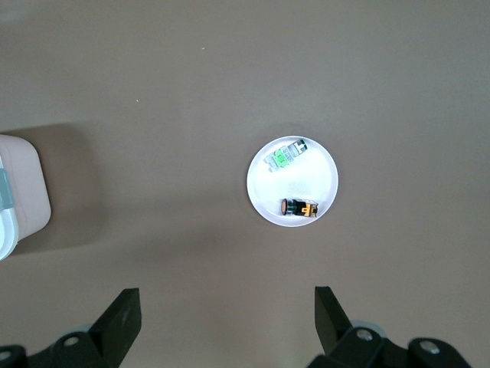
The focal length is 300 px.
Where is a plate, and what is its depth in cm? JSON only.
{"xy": [310, 178], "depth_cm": 61.3}
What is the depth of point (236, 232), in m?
0.63
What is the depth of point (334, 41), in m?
0.58
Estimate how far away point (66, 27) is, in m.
0.58
